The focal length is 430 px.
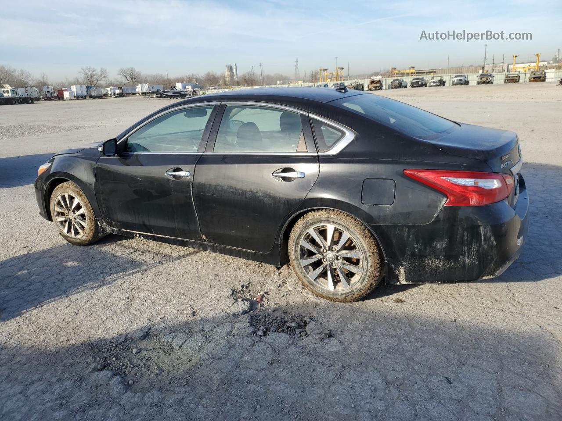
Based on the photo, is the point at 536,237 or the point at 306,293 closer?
the point at 306,293

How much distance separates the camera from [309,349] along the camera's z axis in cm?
292

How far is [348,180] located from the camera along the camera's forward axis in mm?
3207

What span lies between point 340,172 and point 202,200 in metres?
1.31

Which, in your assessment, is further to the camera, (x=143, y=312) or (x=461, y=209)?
(x=143, y=312)

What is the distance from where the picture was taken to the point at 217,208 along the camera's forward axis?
379 centimetres

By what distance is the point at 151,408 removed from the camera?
8.07ft

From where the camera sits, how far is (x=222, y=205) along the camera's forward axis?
3.77m

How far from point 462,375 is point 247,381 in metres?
1.29

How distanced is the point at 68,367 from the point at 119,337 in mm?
403

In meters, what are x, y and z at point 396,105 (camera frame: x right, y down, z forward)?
(1.12, -1.03, 4.21)

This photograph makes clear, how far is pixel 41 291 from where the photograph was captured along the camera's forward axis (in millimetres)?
3941

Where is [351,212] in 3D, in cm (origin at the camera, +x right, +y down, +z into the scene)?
(52, 1, 321)

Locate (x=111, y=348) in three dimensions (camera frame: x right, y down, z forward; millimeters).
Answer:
(-1195, 976, 3047)

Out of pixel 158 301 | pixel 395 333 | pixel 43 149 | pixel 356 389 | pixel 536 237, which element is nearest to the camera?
pixel 356 389

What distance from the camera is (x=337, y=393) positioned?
2500 millimetres

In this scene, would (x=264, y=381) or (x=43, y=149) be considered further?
(x=43, y=149)

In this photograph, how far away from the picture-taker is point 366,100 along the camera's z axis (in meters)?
4.01

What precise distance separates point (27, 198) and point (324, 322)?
6240mm

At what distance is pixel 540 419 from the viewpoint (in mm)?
2205

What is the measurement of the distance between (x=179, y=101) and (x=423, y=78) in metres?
61.6

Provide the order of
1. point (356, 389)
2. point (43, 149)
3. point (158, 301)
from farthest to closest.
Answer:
point (43, 149) > point (158, 301) > point (356, 389)

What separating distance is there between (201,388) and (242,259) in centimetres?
195
